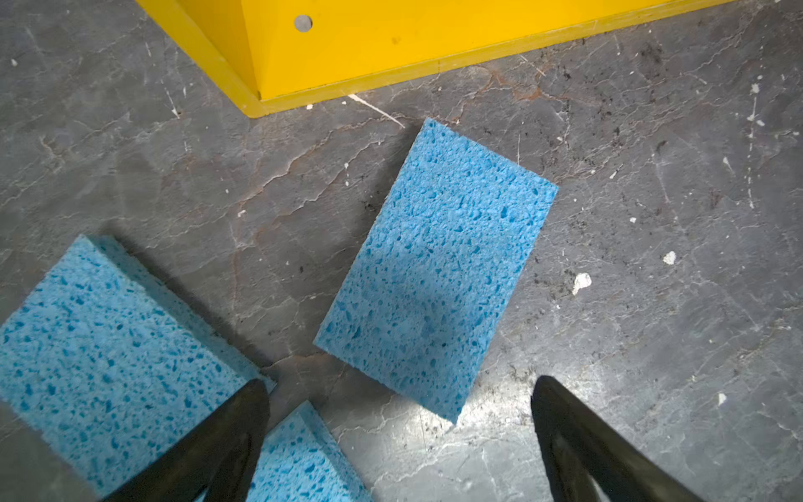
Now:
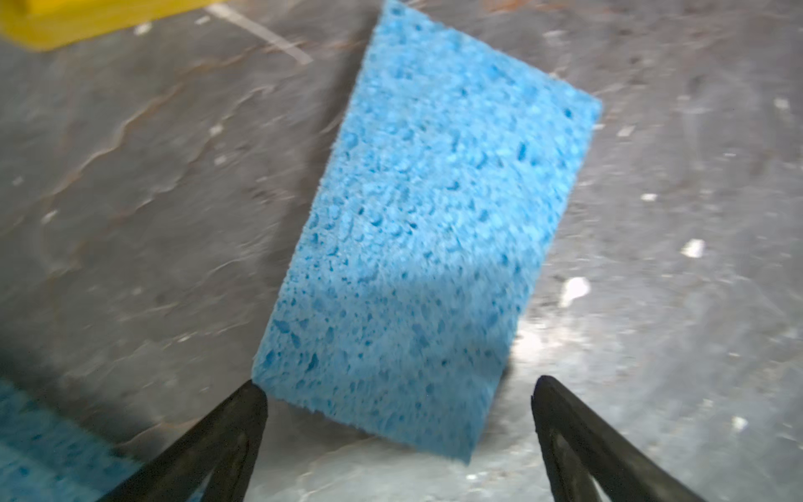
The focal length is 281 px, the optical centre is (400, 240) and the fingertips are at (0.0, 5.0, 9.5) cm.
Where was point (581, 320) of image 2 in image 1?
[588, 305]
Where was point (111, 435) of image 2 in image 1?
[259, 361]
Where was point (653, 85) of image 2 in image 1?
[629, 146]
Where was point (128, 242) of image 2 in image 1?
[286, 231]
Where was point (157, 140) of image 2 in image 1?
[310, 170]
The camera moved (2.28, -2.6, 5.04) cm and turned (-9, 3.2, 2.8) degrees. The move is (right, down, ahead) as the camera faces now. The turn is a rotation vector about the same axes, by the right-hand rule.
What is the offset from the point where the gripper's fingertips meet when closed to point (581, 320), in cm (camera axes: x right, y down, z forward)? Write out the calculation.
Same point in image 1: (588, 305)
Lens distortion: small
With the camera's turn undone = (588, 305) rotated by (9, -3.2, -2.8) degrees = (564, 250)
Disparity in y = 250 − 320 = -70 px
Pixels from centre = 250 − 240 = 10 px
Depth = (focal length × move down − pixels from centre × move ahead) / disparity = (281 × (-2.6) − 10 × 5.04) / (-70) = (-730.6 − 50.4) / (-70) = -781 / (-70) = 11.2 cm
Right of the camera ≈ 7.2 cm
Down from the camera ≈ 3.0 cm
Offset = (right, down, depth) − fingertips = (7.2, 3.0, 11.2) − (0.0, 5.0, 9.5) = (7.2, -2.0, 1.7) cm
Would closing now pinch that exact spot? no
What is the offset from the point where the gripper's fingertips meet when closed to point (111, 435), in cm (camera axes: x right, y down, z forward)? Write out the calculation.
Same point in image 1: (259, 361)
Lens distortion: small
With the camera's turn undone = (259, 361) rotated by (9, -3.2, -2.8) degrees = (252, 321)
Disparity in x = 252 − 111 = 141 px
Pixels from centre = 252 − 400 = -148 px
Depth = (focal length × move right − pixels from centre × move ahead) / disparity = (281 × 2.28 − (-148) × 5.04) / 141 = (640.68 − (-745.92)) / 141 = 1386.6 / 141 = 9.8 cm
Right of the camera ≈ -10.1 cm
Down from the camera ≈ 6.4 cm
Offset = (right, down, depth) − fingertips = (-10.1, 6.4, 9.8) − (0.0, 5.0, 9.5) = (-10.1, 1.4, 0.3) cm
Would closing now pinch that exact spot? no
